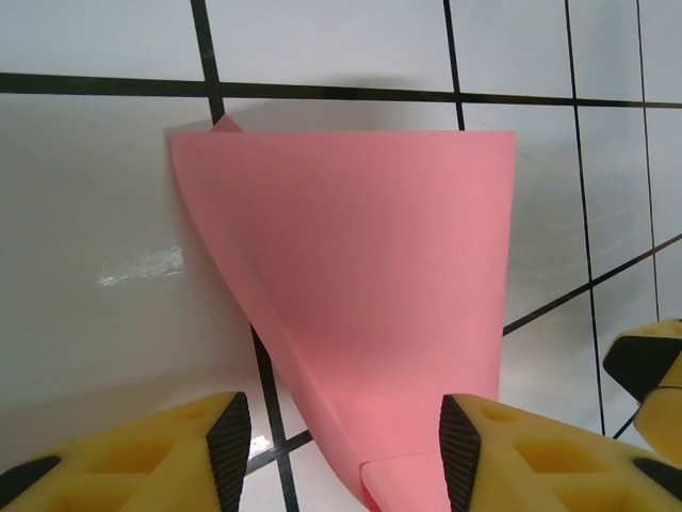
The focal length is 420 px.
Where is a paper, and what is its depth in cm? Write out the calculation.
Location: (362, 268)
Endpoints: (325, 458), (342, 132)
Apparent span = sqrt((342 - 325)^2 + (458 - 132)^2) = 326 px
Actual span: about 9.7 cm
Depth = focal length * actual span / apparent span = 420 * 9.7 / 326 = 12.5 cm
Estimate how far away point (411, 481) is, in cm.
14.1
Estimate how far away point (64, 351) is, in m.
0.091
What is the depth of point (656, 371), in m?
0.159
